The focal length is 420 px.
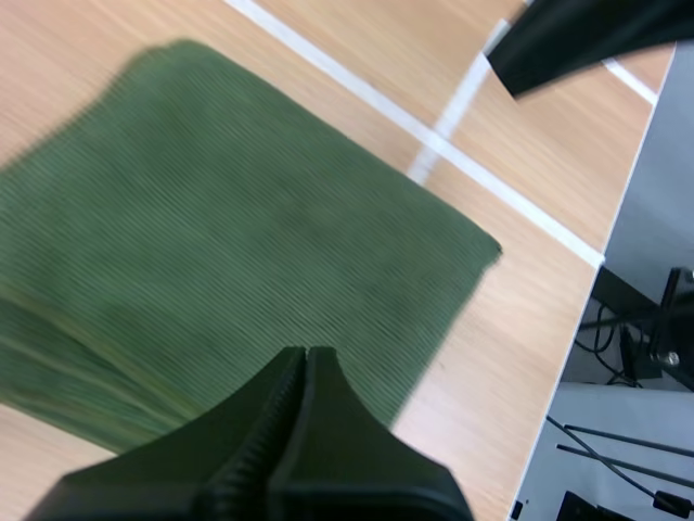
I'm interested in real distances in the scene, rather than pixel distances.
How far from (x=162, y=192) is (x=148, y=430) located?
0.356 feet

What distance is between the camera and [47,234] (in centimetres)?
18.5

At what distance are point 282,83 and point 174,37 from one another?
64 millimetres

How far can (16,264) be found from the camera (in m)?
0.180

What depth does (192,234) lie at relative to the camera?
0.198m

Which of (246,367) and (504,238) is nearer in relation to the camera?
(246,367)

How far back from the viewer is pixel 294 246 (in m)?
0.203

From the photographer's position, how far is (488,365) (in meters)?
0.254

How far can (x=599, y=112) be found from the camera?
0.330 meters

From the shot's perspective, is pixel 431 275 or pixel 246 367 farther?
pixel 431 275

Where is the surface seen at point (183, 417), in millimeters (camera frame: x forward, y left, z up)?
(177, 72, -67)

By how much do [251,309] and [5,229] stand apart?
11.2 centimetres

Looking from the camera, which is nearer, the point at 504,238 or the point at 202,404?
the point at 202,404

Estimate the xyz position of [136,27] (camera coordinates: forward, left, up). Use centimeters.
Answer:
(23.2, 12.1, 12.8)

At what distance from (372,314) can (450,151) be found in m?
0.133

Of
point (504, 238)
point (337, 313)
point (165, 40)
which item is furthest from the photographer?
point (504, 238)

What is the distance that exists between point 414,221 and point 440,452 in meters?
0.129

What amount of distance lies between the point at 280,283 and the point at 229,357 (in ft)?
0.131

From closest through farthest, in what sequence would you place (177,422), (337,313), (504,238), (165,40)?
(177,422), (337,313), (165,40), (504,238)

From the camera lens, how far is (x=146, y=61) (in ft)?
0.716

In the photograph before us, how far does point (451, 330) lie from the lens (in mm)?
252

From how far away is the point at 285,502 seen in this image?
1.87 inches

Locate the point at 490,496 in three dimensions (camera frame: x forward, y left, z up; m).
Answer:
(0.237, -0.077, -0.135)
